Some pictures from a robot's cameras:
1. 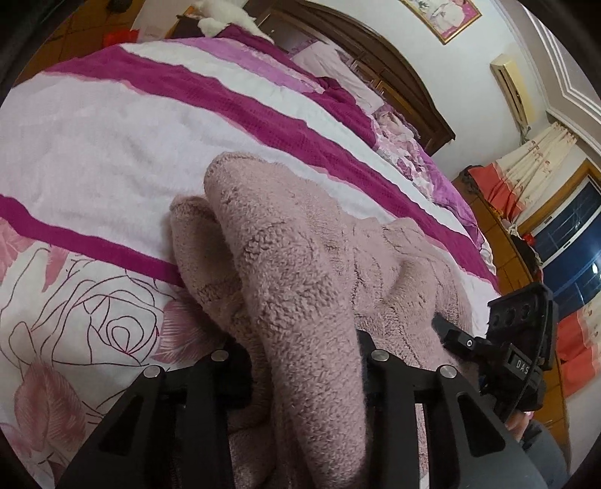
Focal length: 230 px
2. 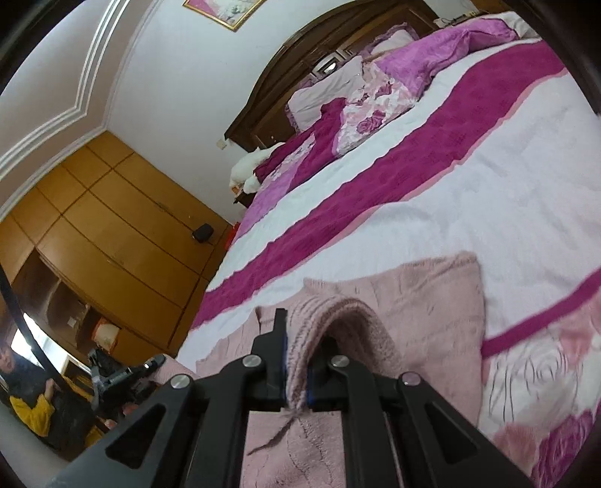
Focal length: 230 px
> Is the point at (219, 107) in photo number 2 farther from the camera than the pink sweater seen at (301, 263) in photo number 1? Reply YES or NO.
YES.
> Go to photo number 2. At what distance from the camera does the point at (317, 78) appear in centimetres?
124.3 cm.
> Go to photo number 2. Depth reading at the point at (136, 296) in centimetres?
159.1 cm.
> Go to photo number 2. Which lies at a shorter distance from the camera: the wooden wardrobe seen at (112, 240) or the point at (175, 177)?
The wooden wardrobe seen at (112, 240).
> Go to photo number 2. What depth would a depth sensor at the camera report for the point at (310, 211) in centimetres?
52.4 cm.
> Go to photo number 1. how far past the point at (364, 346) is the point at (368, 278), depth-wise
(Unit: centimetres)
5.0 cm.
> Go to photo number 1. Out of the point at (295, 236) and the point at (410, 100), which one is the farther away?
The point at (410, 100).
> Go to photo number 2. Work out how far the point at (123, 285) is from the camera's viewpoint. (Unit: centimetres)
154.4 cm.
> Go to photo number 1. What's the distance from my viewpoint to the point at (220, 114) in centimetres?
21.3 cm.
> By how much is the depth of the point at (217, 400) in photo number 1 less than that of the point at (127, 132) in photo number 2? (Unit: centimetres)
179.0 cm.
